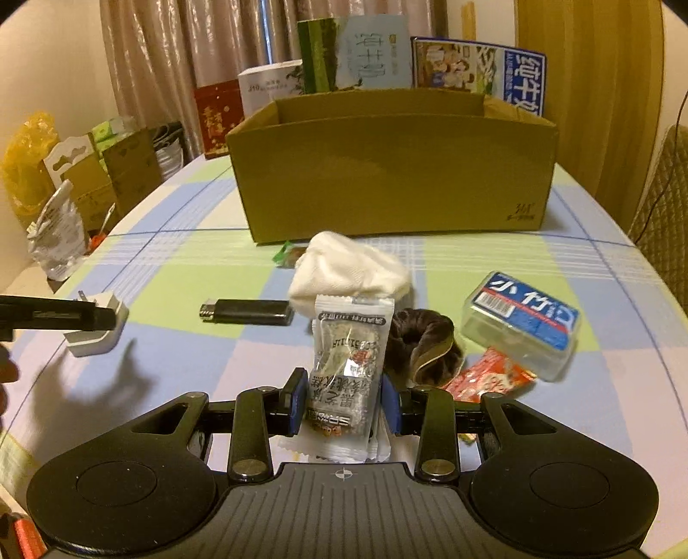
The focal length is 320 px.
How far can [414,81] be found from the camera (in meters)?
0.521

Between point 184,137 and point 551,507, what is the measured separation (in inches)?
73.38

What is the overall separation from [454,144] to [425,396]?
0.839ft

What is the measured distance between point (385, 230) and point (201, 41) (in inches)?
63.10

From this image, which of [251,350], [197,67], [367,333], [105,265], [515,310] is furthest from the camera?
[197,67]

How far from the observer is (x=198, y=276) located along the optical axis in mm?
317

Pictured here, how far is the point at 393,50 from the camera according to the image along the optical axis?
45.8 cm

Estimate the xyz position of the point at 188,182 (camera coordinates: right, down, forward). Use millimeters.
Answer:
(-301, -224, 547)

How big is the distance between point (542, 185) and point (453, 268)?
14.7cm

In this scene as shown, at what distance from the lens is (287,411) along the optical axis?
0.094 m

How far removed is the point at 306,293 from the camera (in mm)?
220

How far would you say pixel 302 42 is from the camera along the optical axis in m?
0.458

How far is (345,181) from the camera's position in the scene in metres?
0.296

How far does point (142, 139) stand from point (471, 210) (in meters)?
1.410

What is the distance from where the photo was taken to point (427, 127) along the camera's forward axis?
25.4 centimetres

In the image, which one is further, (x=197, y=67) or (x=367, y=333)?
(x=197, y=67)

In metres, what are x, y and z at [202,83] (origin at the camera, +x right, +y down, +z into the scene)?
(-0.710, -1.086, 1.250)

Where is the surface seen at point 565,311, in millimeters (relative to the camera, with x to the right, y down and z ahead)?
(161, 10, 193)

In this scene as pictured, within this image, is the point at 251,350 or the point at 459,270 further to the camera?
the point at 459,270

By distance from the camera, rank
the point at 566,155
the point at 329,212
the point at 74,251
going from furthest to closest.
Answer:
the point at 74,251 → the point at 566,155 → the point at 329,212

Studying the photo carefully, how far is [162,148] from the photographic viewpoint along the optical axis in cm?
125.0

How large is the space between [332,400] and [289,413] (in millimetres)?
36

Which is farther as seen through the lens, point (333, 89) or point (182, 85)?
point (182, 85)
